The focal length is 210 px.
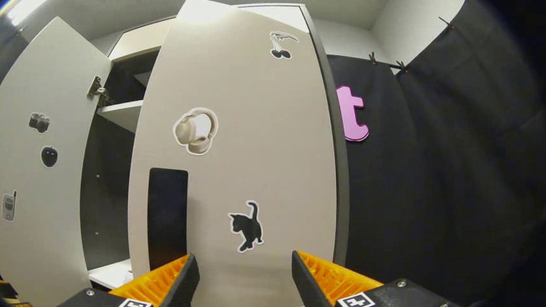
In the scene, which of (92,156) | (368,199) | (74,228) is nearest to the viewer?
(74,228)

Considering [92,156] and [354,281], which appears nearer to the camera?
[354,281]

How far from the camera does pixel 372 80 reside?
0.93 meters

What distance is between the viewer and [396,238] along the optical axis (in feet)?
2.23

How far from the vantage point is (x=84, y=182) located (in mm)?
300

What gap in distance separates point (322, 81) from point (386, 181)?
648 mm

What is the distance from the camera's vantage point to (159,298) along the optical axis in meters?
0.07

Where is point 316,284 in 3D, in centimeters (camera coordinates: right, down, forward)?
(2.9, 8.4, 9.4)

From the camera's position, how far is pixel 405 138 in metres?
0.82

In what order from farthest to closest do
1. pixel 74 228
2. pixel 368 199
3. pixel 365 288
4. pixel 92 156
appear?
pixel 368 199
pixel 92 156
pixel 74 228
pixel 365 288

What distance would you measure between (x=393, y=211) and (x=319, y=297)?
82.7 cm

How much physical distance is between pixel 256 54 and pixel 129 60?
37.0 cm

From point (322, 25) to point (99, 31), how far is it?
104.74 inches

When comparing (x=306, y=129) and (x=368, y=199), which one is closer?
(x=306, y=129)

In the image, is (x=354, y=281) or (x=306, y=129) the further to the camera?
(x=306, y=129)

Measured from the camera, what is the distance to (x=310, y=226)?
254mm

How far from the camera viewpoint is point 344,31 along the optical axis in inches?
65.87

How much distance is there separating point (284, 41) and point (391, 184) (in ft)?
2.45

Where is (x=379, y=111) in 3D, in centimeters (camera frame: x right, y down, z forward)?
(51.4, -22.6, 86.9)

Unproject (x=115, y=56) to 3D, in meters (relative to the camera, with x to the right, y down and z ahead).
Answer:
(-0.402, -0.305, 0.362)

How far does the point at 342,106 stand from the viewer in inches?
34.70

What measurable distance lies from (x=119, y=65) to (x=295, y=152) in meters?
0.53

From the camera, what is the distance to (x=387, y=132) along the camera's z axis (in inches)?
32.82
